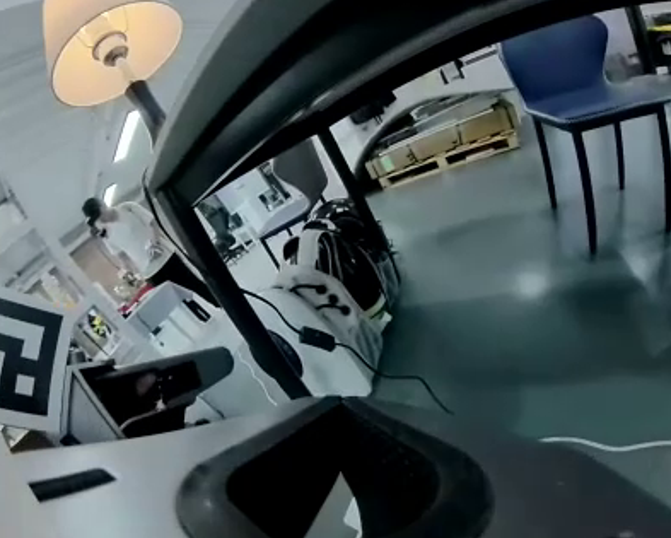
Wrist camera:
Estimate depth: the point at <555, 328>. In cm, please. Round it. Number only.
54
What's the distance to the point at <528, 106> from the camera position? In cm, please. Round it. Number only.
72
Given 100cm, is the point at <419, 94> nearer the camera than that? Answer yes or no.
No
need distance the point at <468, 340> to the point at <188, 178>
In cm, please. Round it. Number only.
76
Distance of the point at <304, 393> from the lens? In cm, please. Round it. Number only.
53
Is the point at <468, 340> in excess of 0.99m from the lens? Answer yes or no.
No
